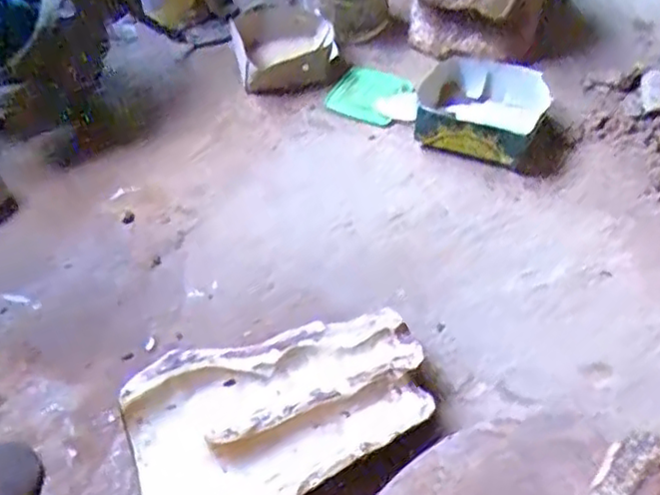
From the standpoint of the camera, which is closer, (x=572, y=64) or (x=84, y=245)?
(x=84, y=245)

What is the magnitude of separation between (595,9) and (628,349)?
0.783 metres

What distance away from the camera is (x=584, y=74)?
1.190 m

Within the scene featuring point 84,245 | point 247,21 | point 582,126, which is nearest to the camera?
point 84,245

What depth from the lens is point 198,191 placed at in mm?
1071

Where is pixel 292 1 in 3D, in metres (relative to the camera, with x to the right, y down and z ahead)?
(-0.073, -0.471, 1.286)

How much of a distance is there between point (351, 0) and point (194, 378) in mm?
777

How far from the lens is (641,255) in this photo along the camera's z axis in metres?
0.963

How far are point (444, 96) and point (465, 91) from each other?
0.123 ft

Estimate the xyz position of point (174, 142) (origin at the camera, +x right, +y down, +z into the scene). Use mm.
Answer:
(-259, -175, 1120)

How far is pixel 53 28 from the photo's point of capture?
3.178 ft

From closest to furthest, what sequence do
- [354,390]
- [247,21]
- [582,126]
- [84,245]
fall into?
[354,390], [84,245], [582,126], [247,21]

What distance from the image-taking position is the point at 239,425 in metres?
0.775

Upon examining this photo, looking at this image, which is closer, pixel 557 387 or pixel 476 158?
pixel 557 387

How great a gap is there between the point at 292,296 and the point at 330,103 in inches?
17.12

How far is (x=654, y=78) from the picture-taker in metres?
1.157

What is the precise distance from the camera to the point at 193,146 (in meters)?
1.134

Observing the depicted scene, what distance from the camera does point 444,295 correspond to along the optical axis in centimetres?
94.8

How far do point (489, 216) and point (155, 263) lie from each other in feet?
1.671

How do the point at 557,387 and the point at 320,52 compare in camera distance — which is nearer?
the point at 557,387

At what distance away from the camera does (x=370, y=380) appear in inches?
31.39

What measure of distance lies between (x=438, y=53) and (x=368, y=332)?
666 millimetres

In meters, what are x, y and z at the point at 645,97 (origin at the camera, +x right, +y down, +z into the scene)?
(0.531, -0.253, 1.132)
